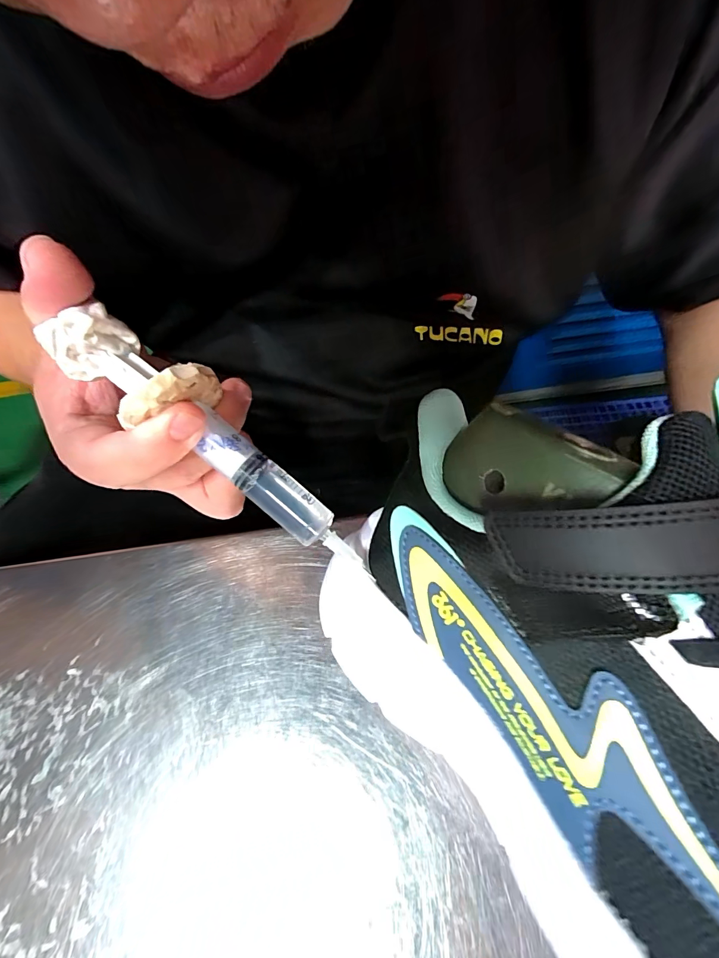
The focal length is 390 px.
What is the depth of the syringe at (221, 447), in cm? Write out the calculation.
Edge pixels: (45, 350), (359, 556)
Physical size ≈ 13.6 cm
Size in the image = √((359 − 45)² + (556 − 350)²) = 376 px
Depth = focal length × physical size / size in the image = 390 × 13.6 / 376 = 14.1 cm
